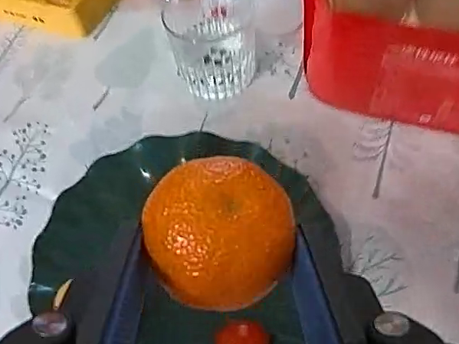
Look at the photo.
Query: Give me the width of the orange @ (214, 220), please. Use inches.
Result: Probably around 1.5 in.
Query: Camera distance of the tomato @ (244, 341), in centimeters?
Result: The depth is 29.4 cm.
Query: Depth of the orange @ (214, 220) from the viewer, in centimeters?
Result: Looks like 10.7 cm.
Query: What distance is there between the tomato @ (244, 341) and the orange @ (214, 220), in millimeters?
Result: roughly 229 mm
